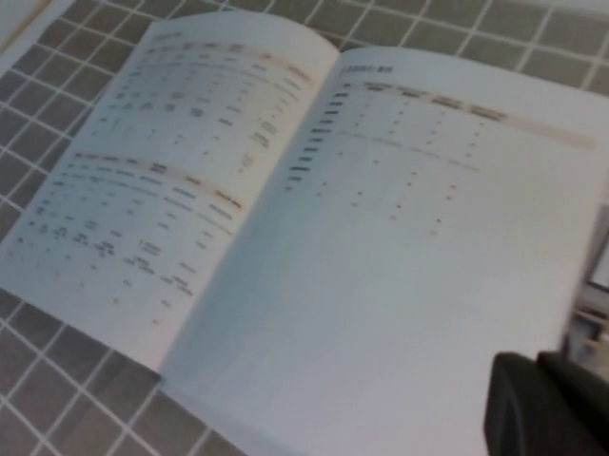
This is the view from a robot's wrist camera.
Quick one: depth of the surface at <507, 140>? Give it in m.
0.391
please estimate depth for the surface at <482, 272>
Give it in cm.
35.0
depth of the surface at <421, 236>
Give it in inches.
14.4
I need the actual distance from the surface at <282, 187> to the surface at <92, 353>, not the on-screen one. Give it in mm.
177
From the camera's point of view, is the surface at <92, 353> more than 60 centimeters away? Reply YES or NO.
NO
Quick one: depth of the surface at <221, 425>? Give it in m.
0.346
